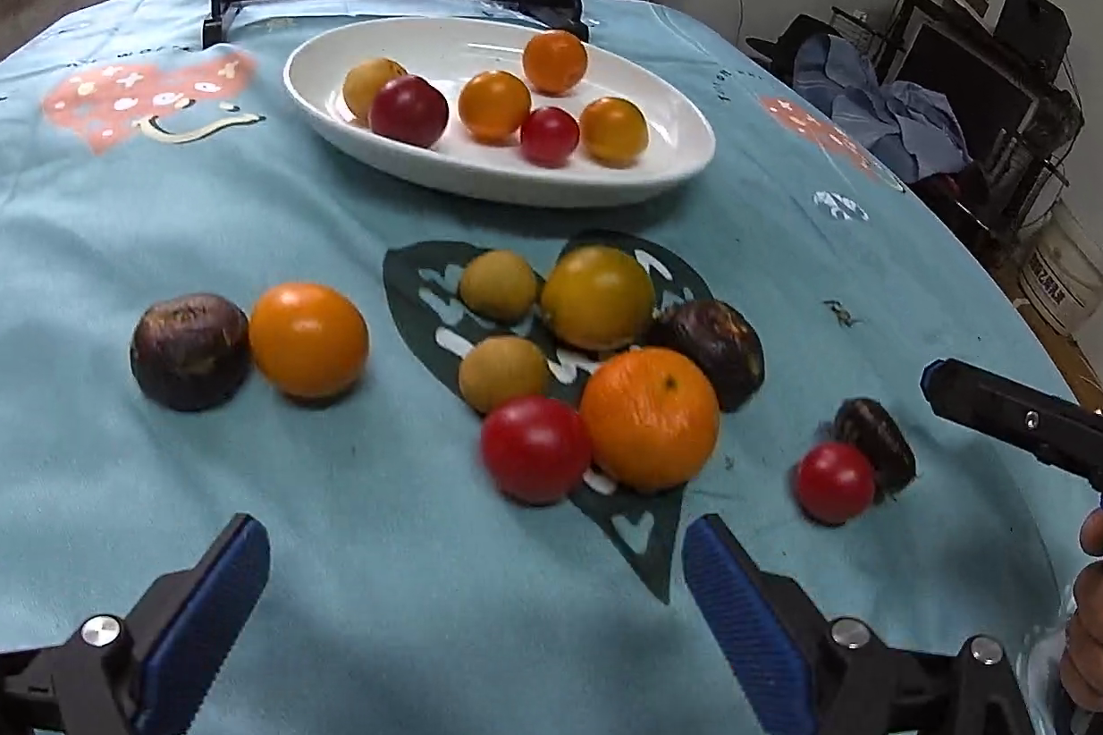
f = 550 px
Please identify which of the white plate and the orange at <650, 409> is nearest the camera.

the orange

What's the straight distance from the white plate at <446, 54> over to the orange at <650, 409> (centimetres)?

33.1 centimetres

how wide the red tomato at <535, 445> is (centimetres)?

2.9 centimetres

